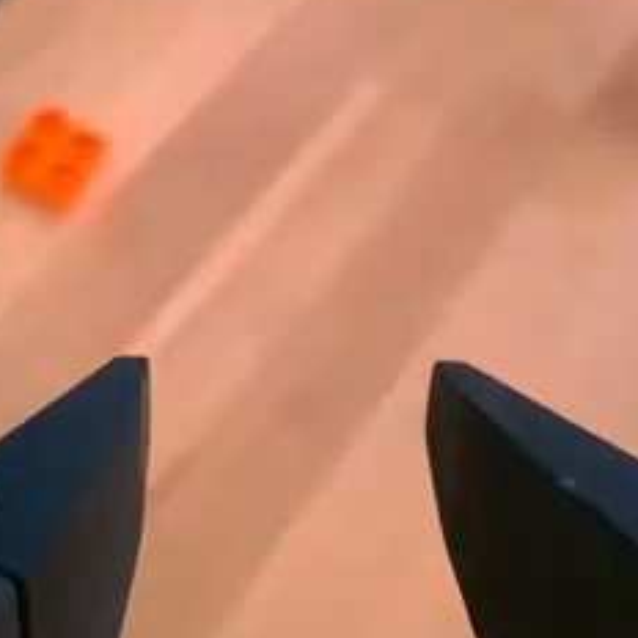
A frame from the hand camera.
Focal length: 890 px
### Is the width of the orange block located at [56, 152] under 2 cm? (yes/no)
no

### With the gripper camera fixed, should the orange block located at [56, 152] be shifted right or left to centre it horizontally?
right

